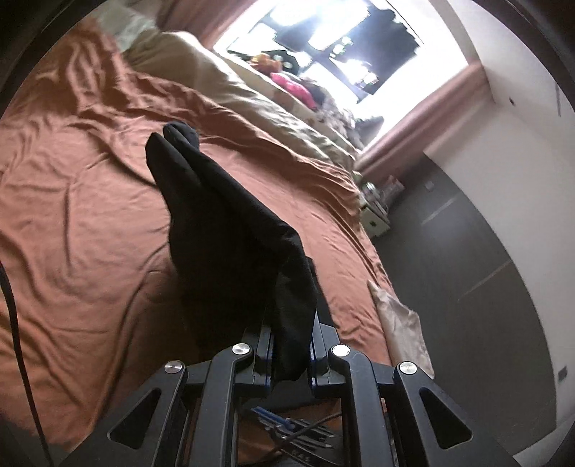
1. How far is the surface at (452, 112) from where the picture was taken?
~1287 millimetres
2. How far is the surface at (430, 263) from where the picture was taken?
~1492 millimetres
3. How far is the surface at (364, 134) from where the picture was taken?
~1909 millimetres
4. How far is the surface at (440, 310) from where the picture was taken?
~1307 millimetres
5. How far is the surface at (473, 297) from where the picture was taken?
~1127 millimetres
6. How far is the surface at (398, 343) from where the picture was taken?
~611 millimetres
